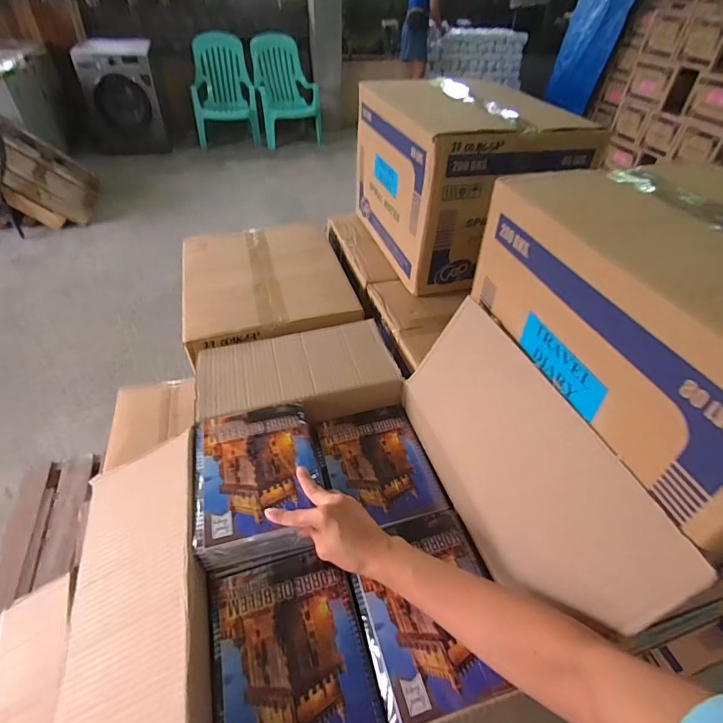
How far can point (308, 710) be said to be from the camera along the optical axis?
1.382 feet

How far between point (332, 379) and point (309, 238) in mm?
512

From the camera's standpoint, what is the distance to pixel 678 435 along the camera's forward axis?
0.335 m

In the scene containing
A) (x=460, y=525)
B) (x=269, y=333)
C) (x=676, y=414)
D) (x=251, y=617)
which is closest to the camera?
(x=676, y=414)

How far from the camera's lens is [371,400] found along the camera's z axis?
0.702 metres

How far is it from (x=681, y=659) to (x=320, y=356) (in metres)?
1.005

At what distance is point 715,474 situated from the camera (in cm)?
31.1

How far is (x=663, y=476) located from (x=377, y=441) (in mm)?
393

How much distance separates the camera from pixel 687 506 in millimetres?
338

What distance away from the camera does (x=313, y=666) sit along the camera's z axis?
45.0 centimetres

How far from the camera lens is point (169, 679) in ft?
1.318

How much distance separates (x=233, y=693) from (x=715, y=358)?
0.529 metres

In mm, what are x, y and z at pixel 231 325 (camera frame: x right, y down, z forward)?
(-253, -71, 822)

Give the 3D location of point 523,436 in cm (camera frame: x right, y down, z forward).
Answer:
(19.0, 8.8, 49.5)

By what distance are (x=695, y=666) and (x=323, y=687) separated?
89.7 centimetres

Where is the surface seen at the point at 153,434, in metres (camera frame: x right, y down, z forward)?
(-0.731, 0.257, 1.486)

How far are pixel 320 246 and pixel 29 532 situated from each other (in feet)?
5.120

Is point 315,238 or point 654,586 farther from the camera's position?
point 315,238

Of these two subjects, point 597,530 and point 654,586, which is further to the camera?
point 597,530

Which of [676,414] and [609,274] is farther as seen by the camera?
[609,274]

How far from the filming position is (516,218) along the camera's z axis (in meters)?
0.506

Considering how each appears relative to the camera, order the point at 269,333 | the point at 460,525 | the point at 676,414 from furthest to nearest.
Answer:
the point at 269,333 > the point at 460,525 > the point at 676,414

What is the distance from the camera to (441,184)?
719 millimetres
